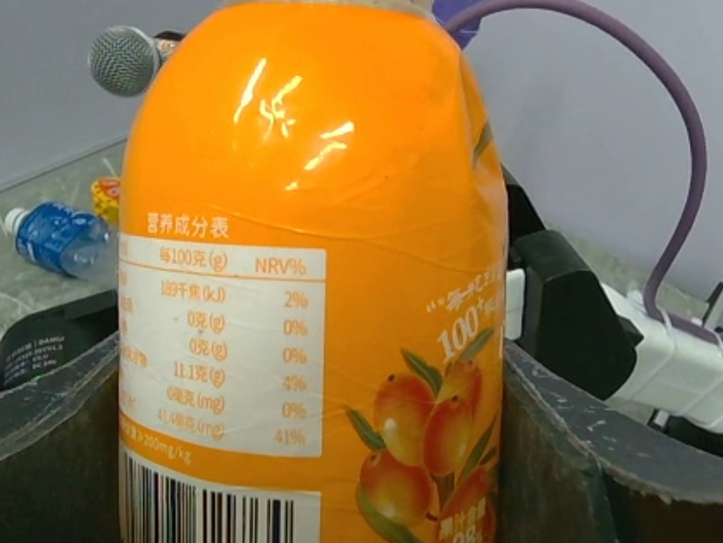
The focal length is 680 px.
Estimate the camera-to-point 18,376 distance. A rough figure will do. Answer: 285 millimetres
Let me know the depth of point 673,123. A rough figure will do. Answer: 770 millimetres
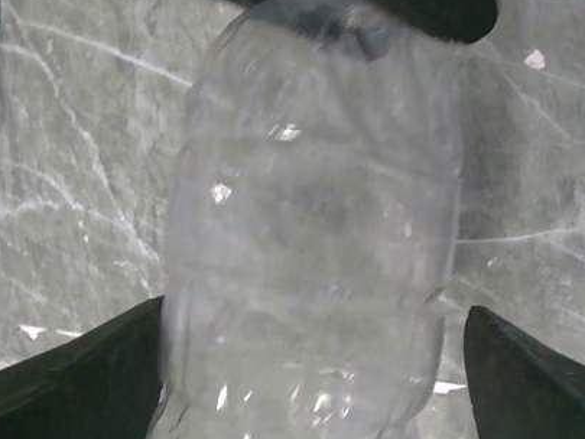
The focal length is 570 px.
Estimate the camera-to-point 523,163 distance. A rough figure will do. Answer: 278 millimetres
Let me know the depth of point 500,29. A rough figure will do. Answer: 279 millimetres
